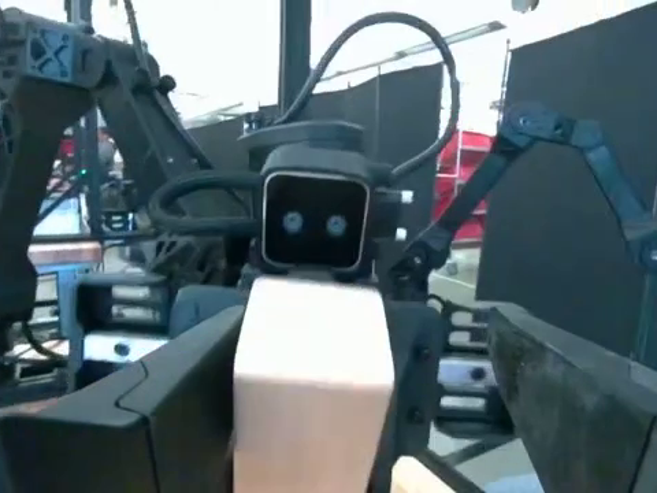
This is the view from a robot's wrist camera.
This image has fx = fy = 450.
Prompt: What's the z-distance of the pale block at pixel x=314, y=370 from the camera?
Response: 3.2 inches

Prompt: Before grasping the pale block at pixel x=314, y=370, does the gripper need to go left?
Response: Yes

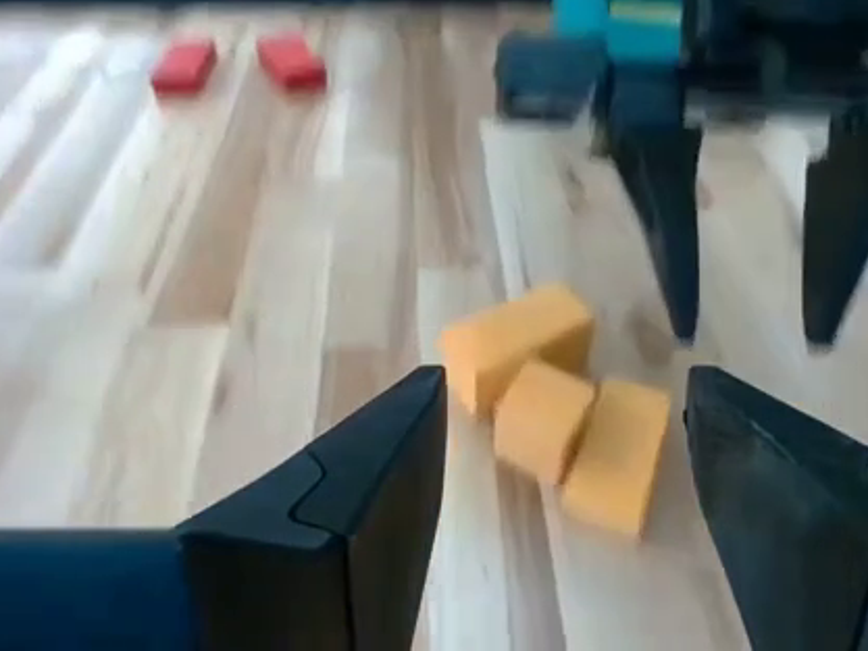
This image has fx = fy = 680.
Prompt: What's the z-distance of the small yellow block at pixel x=546, y=400 from the camera?
Response: 9.9 inches

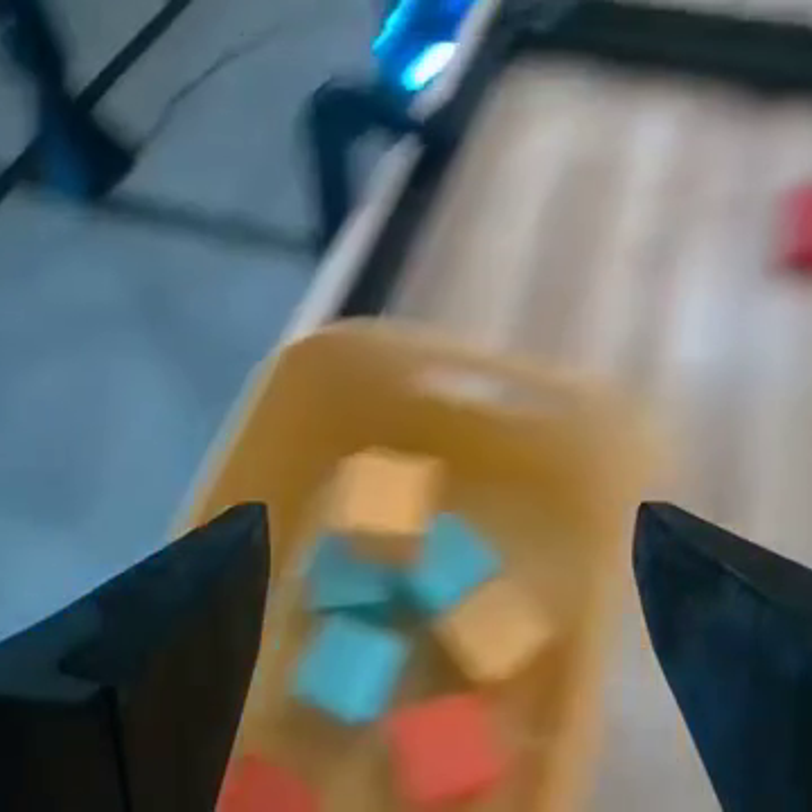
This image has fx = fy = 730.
Prompt: What's the z-distance of the orange block at pixel x=495, y=632 from the camera?
Response: 9.6 inches

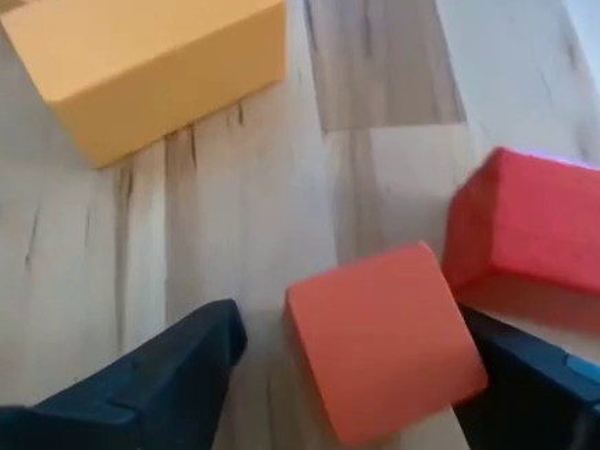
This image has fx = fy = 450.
Prompt: What's the z-distance of the red block at pixel x=586, y=247 from the camera?
Response: 3.4 inches

